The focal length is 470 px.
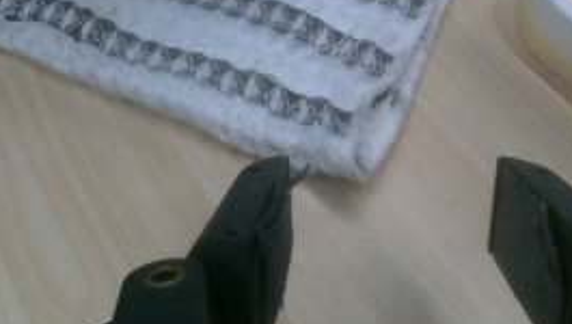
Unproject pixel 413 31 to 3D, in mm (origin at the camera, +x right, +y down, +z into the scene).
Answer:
(51, -52, 182)

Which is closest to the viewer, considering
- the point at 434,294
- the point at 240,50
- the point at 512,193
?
the point at 512,193

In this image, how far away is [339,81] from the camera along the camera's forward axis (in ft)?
0.57

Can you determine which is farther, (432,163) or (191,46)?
(191,46)

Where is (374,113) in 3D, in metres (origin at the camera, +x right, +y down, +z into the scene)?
(0.032, -0.018, 0.168)

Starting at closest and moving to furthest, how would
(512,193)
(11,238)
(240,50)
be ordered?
(512,193) < (11,238) < (240,50)

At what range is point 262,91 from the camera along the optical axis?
6.83 inches

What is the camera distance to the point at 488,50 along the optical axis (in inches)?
7.06

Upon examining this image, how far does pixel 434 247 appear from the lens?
0.479 feet

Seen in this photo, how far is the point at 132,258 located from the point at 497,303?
114 millimetres

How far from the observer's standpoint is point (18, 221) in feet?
0.54

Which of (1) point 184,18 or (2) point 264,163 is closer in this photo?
(2) point 264,163

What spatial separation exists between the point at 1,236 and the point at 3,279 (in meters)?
0.01

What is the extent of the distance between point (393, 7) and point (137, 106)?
10.8 cm

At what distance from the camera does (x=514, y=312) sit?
0.14 metres

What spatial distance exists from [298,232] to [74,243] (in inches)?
2.79

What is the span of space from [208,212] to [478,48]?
12.1 centimetres

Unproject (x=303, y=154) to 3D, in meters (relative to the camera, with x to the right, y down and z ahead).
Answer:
(0.006, -0.003, 0.161)

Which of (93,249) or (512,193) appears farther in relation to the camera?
(93,249)

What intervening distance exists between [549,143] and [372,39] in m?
0.08

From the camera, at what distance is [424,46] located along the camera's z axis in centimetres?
18.1

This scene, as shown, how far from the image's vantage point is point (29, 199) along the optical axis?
0.546 ft

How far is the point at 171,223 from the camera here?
0.16 metres
